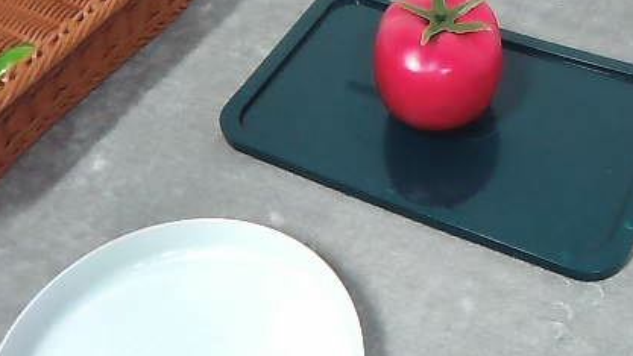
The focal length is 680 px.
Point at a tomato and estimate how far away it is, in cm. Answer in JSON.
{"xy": [437, 62], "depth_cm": 37.7}
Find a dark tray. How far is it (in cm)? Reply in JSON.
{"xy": [551, 181], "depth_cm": 40.3}
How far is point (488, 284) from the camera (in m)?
0.373
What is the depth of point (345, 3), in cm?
49.8
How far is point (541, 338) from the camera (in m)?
0.355
